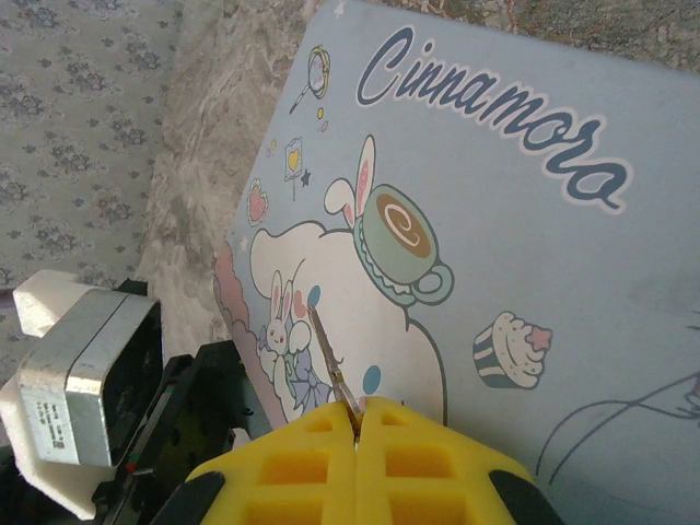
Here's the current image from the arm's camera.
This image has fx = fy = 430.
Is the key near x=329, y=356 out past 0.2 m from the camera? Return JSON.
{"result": false}
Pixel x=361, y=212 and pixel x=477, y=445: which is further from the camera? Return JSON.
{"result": "pixel x=361, y=212"}
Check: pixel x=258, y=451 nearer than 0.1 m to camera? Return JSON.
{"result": true}
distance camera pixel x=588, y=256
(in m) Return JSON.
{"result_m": 0.068}
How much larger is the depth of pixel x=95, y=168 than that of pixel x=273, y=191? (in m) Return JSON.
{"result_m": 0.444}
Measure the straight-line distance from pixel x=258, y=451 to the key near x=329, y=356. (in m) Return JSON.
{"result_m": 0.042}
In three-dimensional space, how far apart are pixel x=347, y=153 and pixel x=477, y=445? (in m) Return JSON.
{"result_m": 0.084}
